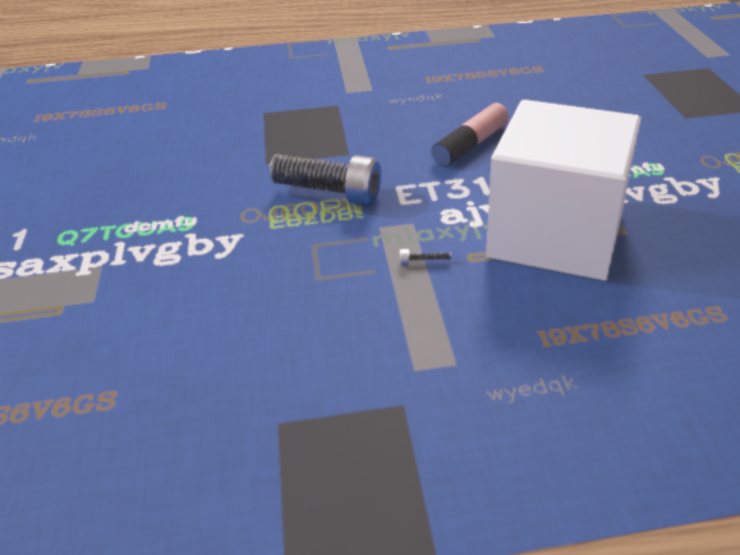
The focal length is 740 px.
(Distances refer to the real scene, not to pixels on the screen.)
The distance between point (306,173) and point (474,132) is 7.5 centimeters.
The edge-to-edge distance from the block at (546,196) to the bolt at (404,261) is 1.2 centimeters.
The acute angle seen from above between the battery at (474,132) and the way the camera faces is 43°.
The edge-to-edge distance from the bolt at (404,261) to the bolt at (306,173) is 3.0 centimeters.
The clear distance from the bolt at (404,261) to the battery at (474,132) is 5.9 centimeters.
